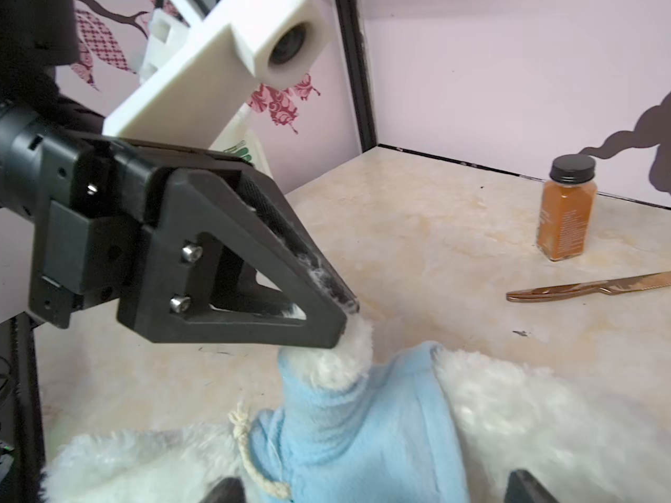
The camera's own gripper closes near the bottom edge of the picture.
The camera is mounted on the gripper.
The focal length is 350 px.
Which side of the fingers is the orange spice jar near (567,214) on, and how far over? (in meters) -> right by 0.217 meters
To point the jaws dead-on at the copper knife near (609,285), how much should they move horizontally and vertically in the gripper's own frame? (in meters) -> right by 0.257 meters, down by 0.079 meters
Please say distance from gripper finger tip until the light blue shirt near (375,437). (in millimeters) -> ~72 millimeters
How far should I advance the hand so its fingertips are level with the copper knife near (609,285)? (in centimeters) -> ~27.6 centimeters
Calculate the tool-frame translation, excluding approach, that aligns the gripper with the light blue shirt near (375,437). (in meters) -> right by 0.003 meters, down by 0.044 meters
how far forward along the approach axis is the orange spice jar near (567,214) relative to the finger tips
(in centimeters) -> ~31.7 centimeters
